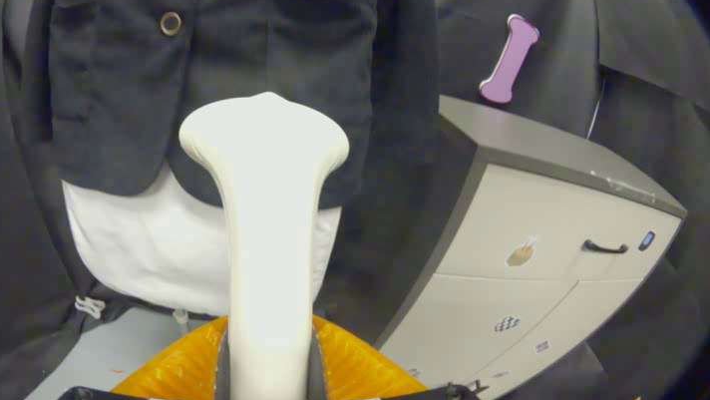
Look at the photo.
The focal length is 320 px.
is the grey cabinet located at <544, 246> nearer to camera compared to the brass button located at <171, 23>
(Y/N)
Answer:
N
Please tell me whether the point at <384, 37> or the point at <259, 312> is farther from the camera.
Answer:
the point at <384, 37>
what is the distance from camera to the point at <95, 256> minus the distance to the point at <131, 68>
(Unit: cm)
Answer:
7.8 cm
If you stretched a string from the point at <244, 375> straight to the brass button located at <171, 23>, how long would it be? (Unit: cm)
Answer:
29.2 cm
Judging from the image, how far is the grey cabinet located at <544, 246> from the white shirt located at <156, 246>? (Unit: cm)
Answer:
44.7 cm
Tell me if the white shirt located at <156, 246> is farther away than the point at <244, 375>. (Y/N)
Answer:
Y
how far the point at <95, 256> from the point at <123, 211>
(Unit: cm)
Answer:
9.8 cm
